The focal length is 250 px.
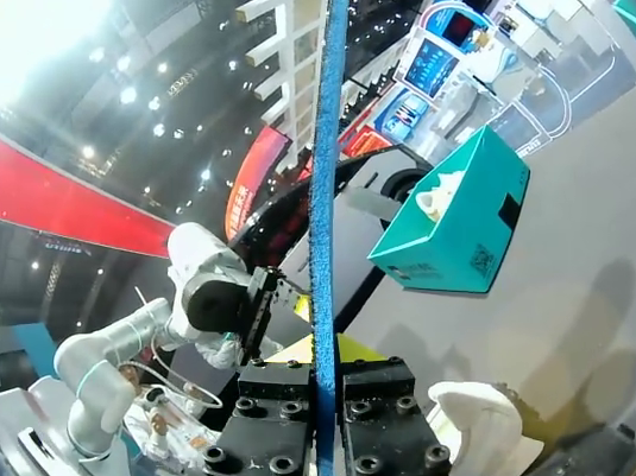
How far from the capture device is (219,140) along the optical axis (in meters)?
5.723

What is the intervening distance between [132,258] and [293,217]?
539.9 centimetres

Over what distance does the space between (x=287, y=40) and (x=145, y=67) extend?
3.428 m

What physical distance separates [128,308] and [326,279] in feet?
24.544

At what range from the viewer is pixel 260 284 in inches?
10.60

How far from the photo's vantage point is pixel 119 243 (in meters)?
4.574

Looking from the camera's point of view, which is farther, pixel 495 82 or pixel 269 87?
pixel 269 87

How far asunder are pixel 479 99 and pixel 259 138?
5.755 m

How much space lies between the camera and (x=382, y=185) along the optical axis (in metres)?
2.815

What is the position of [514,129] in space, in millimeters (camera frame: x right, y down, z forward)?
(3806, -2165, 3489)

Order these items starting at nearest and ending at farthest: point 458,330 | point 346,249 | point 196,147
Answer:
1. point 458,330
2. point 346,249
3. point 196,147

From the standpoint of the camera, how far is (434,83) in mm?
5417

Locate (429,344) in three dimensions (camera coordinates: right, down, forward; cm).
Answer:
(19.7, 18.9, 38.6)

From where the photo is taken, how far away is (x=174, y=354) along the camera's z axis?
2.377 metres

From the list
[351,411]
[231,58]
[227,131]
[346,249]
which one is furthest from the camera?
[227,131]

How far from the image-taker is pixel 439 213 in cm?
57.3

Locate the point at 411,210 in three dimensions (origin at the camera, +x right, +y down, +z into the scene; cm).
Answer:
(28.2, -8.4, 72.3)

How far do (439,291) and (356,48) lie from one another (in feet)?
27.422

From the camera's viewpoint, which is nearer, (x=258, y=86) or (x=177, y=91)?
(x=177, y=91)

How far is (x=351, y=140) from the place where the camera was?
22.793 feet

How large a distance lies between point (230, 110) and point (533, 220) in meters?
6.456

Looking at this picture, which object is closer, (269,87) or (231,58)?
(231,58)

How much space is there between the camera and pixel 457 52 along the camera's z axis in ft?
14.051
